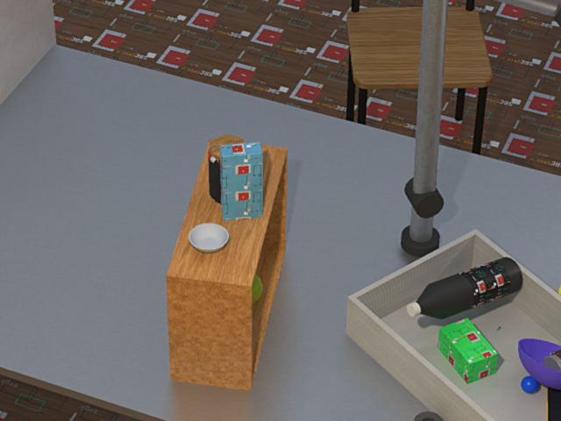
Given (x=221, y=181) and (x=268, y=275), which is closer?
(x=221, y=181)

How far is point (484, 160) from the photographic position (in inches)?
180.01

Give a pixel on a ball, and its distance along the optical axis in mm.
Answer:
(529, 384), 3910 mm

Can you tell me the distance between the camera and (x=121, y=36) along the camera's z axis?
20.879 feet

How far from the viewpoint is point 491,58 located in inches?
247.55

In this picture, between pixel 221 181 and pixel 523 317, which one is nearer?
pixel 221 181

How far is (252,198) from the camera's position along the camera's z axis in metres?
3.85

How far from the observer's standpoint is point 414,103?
239.35 inches

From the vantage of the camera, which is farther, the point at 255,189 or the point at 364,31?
the point at 364,31

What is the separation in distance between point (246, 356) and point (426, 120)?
0.70 m

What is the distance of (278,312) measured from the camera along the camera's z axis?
412.9 centimetres

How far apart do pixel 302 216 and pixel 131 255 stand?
0.45 m

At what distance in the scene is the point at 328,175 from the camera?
14.823ft

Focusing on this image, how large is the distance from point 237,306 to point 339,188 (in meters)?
0.80

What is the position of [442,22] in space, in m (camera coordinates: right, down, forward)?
(0.360, -0.419, 3.843)

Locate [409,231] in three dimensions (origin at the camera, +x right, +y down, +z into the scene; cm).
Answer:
(32.1, 5.3, 428.8)

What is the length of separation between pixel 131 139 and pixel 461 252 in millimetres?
991

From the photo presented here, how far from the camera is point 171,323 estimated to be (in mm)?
3835
